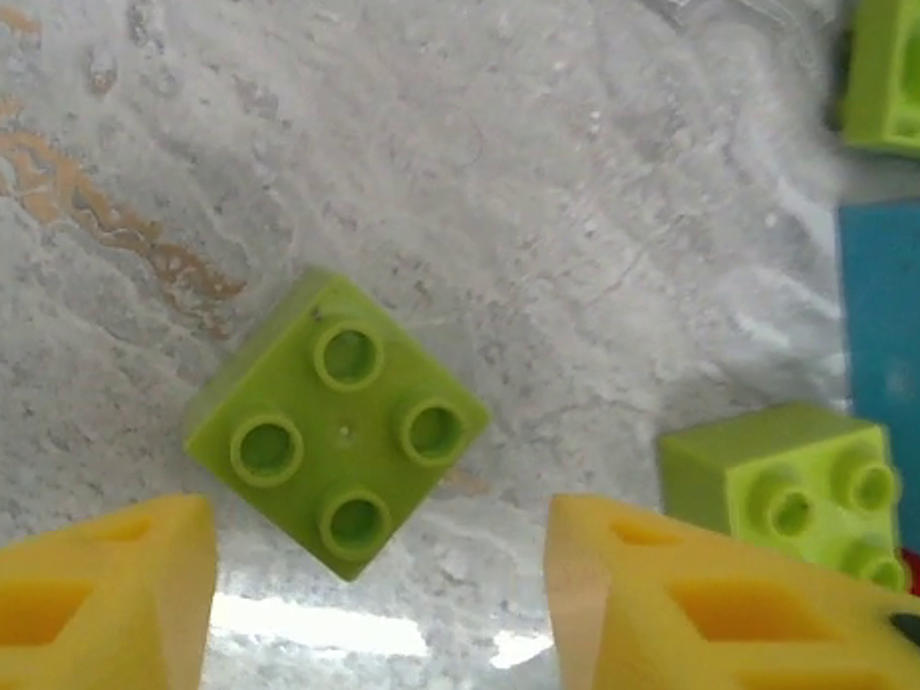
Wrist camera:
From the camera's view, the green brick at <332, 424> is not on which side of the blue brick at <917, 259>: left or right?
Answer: right
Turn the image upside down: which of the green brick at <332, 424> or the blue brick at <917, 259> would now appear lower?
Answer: the blue brick
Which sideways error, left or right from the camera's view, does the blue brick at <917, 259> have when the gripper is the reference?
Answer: right
